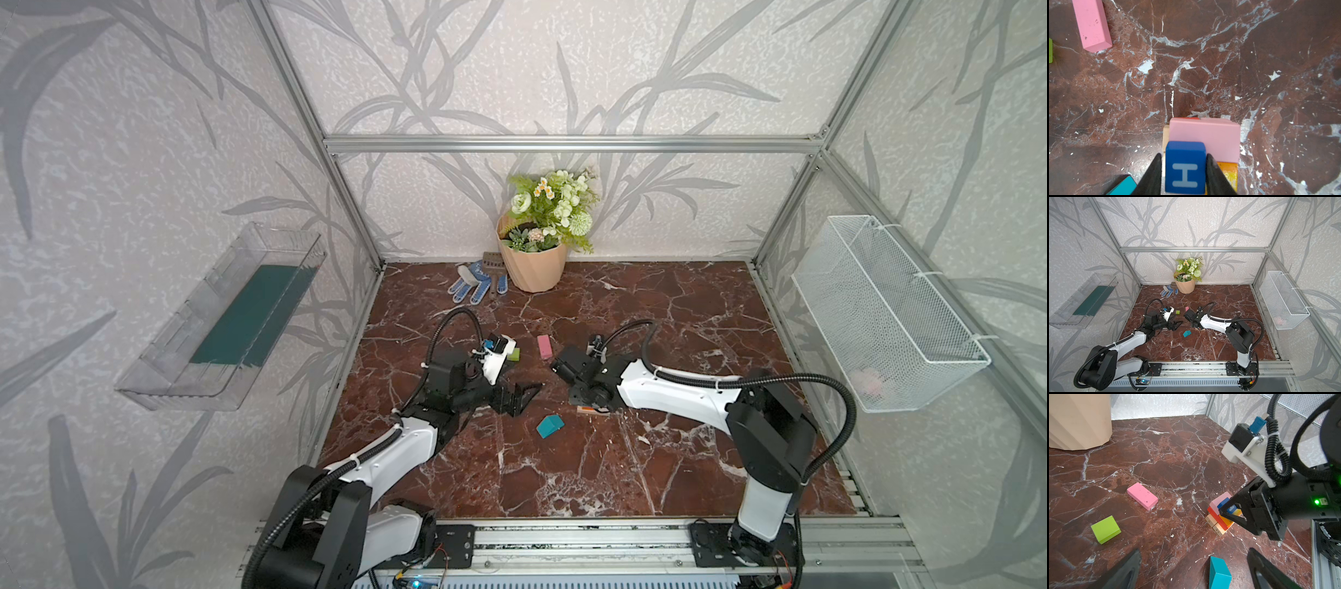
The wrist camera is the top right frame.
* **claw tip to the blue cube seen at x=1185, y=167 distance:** 1.2 cm
